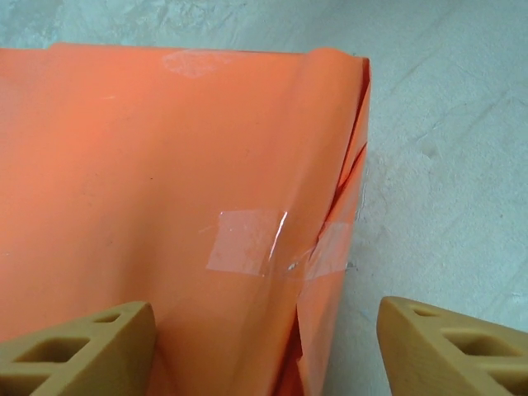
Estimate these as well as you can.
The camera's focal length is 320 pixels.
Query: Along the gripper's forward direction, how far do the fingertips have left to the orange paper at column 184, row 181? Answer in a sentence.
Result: Ignoring sideways offset, the orange paper at column 184, row 181 is ahead of the fingertips along the tool axis by 3.0 cm.
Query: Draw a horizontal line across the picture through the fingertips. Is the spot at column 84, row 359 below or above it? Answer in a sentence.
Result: In the picture, the spot at column 84, row 359 is below the fingertips.
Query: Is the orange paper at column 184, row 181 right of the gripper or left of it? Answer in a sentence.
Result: The side of the gripper that the orange paper at column 184, row 181 is on is the left.
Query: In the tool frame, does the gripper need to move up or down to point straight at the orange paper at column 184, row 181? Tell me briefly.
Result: It's up.
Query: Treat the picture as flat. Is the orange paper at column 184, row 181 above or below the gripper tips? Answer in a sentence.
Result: The orange paper at column 184, row 181 appears above the gripper tips in the picture.
